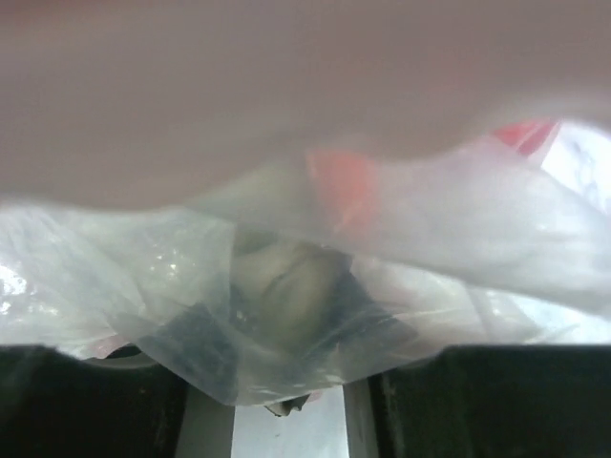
The distance from the camera to the surface at [221, 105] comes out to 0.185 m.
Straight-line distance, the surface at [146, 364] to the surface at [261, 143]: 0.140 m.
The distance between the lens and the surface at [146, 364] is 0.064 m.
Of the surface at [489, 232] and the surface at [259, 441], the one nearer the lens is the surface at [259, 441].
The camera is separated from the surface at [169, 146] by 0.180 m.
The depth of the surface at [261, 143] is 0.187 m.
The surface at [0, 166] lies at roughly 0.177 m from the camera.
